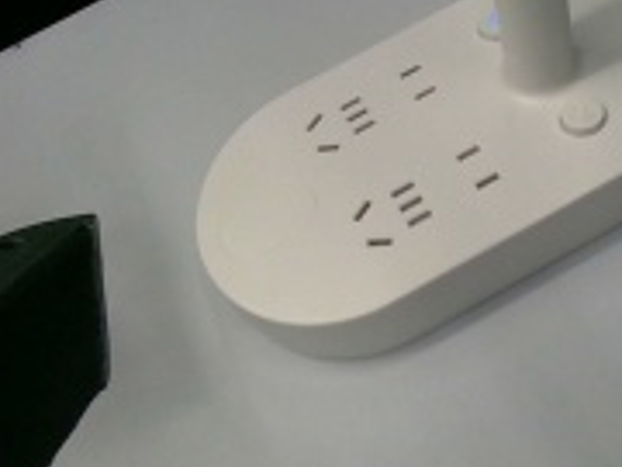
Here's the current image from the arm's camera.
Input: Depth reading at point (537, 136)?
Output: 23.3 cm
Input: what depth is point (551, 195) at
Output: 22.2 cm
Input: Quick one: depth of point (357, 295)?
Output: 22.8 cm
